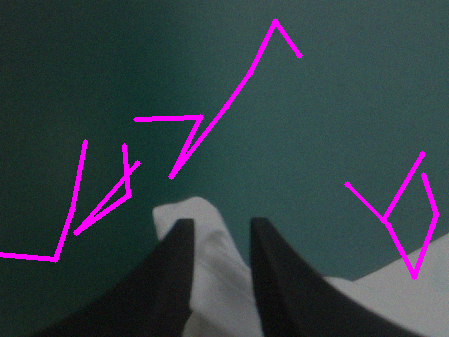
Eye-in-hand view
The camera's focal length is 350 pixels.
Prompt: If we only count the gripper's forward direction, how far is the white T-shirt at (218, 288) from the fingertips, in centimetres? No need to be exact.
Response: 9cm

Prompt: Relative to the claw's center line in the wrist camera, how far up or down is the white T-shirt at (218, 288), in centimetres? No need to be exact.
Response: 10cm down

